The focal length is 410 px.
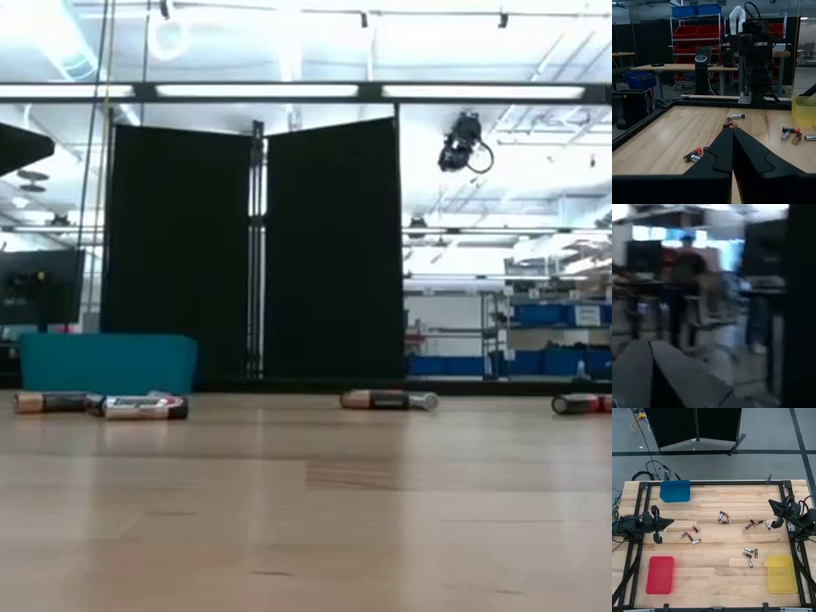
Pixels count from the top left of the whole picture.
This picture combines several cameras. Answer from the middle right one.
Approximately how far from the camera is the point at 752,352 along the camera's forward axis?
463.8cm

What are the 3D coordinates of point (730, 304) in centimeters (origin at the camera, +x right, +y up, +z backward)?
(17.0, 2.6, -503.9)

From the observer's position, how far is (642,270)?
4.972 metres

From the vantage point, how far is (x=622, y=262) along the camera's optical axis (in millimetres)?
5155

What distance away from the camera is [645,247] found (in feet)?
16.425

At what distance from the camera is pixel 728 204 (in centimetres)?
571.2

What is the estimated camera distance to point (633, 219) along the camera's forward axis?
5394 mm

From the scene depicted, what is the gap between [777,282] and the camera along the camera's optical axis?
3.052m

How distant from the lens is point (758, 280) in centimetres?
318.0

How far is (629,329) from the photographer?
5.177 meters

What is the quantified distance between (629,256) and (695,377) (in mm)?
5078

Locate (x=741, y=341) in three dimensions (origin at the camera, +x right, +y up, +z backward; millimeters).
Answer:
(276, -408, -4958)

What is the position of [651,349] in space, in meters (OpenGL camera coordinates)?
(-0.015, -0.010, -0.097)

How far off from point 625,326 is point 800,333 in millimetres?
3850

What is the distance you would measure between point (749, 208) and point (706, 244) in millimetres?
798
